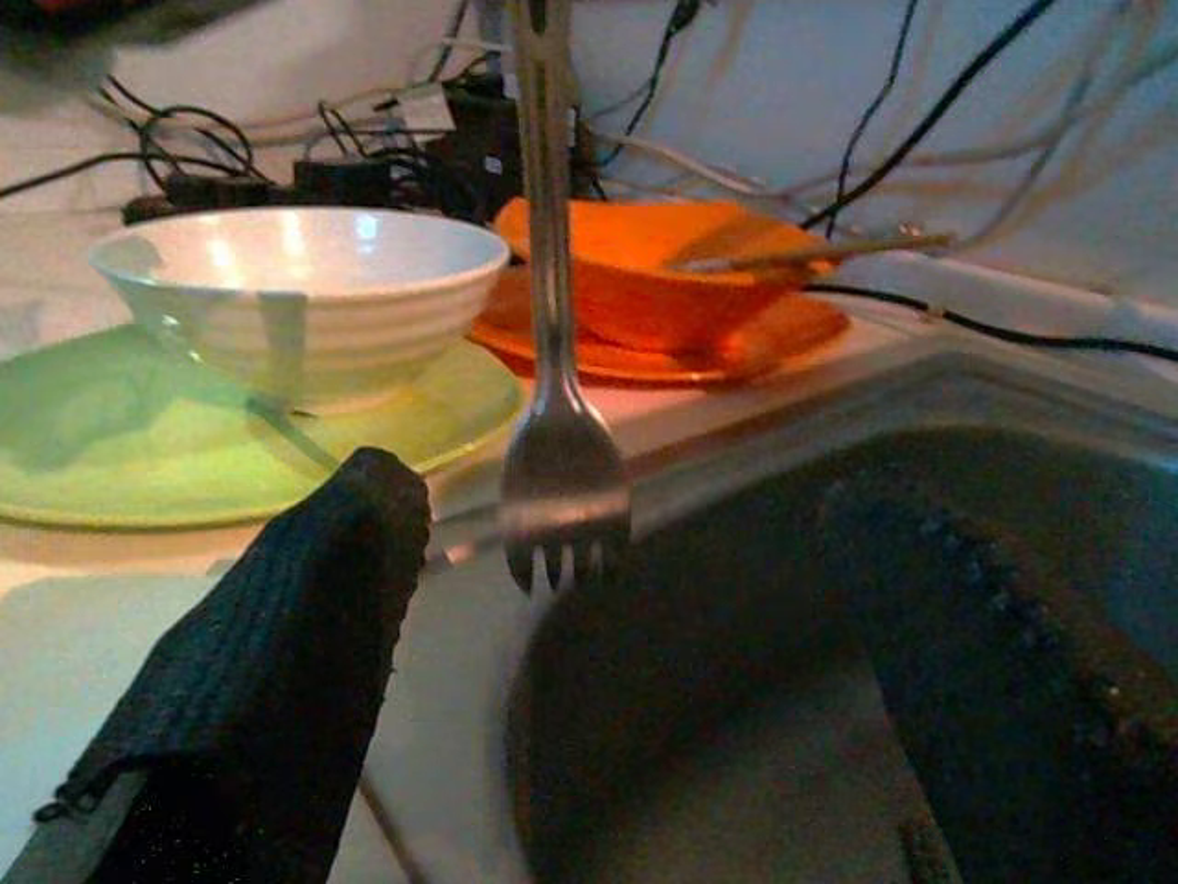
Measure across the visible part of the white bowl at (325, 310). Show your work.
True size: about 12.1 cm
Opposite edges: (131, 310), (479, 310)
Apparent size = 479 - 131 = 348 px
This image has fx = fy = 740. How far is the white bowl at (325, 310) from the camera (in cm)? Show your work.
Distance = focal length * true size / apparent size = 740 * 12.1 / 348 = 25.7 cm
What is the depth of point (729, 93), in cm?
58.3
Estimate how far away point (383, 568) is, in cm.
8.6
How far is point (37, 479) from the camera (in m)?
0.26
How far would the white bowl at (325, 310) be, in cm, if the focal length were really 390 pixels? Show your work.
Distance = focal length * true size / apparent size = 390 * 12.1 / 348 = 13.6 cm
